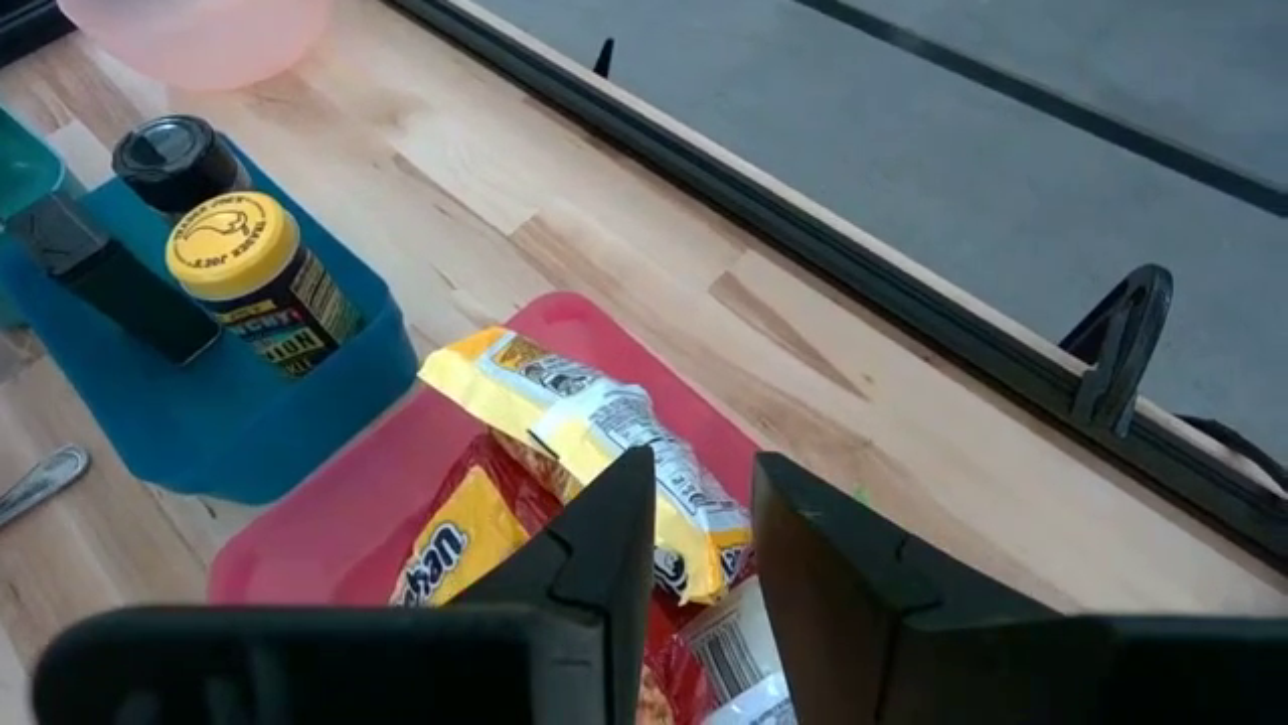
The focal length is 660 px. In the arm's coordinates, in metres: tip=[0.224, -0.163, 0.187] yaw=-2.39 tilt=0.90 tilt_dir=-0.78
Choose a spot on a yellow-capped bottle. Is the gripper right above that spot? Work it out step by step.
Yellow-capped bottle: at (244, 264)
Spot straight below the gripper: (699, 592)
Error right in the image: about -0.172 m
Error up in the image: about 0.125 m
Image right, in the arm's axes = (cos(yaw), sin(yaw)) = (cos(-2.39), sin(-2.39)) = (-0.731, -0.683)
Image up, in the arm's axes = (-sin(yaw), cos(yaw)) = (0.683, -0.731)
Move = error right * image right + error up * image up = -0.172 * (-0.731, -0.683) + 0.125 * (0.683, -0.731) = (0.211, 0.026) m
New position = tip + move = (0.224, -0.163) + (0.211, 0.026) = (0.435, -0.137) m
Distance to move = sqrt(0.211^2 + 0.026^2) = 0.213 m
Lined up (within 0.02 m)? 0.213 >= 0.02, so no
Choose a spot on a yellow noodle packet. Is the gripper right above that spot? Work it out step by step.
Yellow noodle packet: at (574, 413)
Spot straight below the gripper: (699, 592)
Error right in the image: about -0.037 m
Error up in the image: about 0.053 m
Image right, in the arm's axes = (cos(yaw), sin(yaw)) = (cos(-2.39), sin(-2.39)) = (-0.731, -0.683)
Image up, in the arm's axes = (-sin(yaw), cos(yaw)) = (0.683, -0.731)
Move = error right * image right + error up * image up = -0.037 * (-0.731, -0.683) + 0.053 * (0.683, -0.731) = (0.063, -0.013) m
New position = tip + move = (0.224, -0.163) + (0.063, -0.013) = (0.287, -0.176) m
Distance to move = sqrt(0.063^2 + (-0.013)^2) = 0.064 m
Lined up (within 0.02 m)? 0.064 >= 0.02, so no
